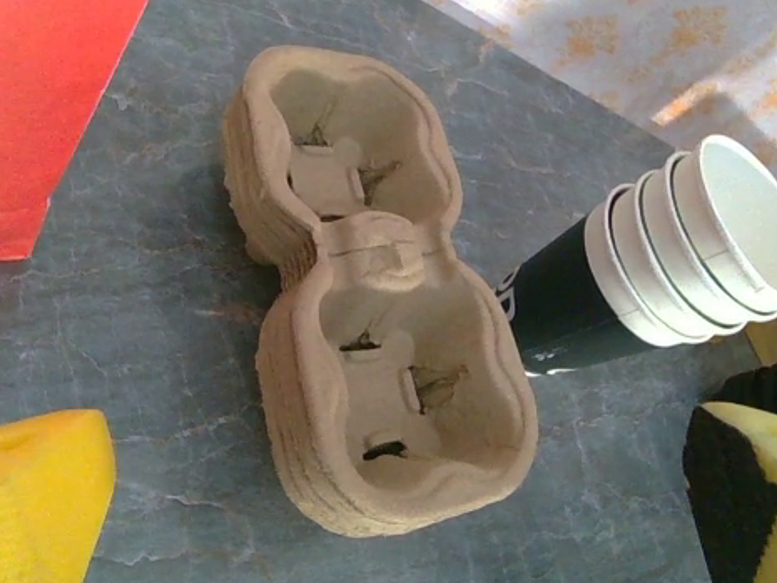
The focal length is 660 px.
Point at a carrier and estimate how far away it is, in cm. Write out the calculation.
Pixel: (361, 296)
Edge pixels: (276, 47), (434, 521)
Size in the image = √((434 - 276)² + (521 - 47)²) = 500 px
True size ≈ 20.8 cm
Distance = focal length × true size / size in the image = 660 × 20.8 / 500 = 27.5 cm
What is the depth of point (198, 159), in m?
0.340
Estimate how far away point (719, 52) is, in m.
0.612
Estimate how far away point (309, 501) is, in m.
0.234
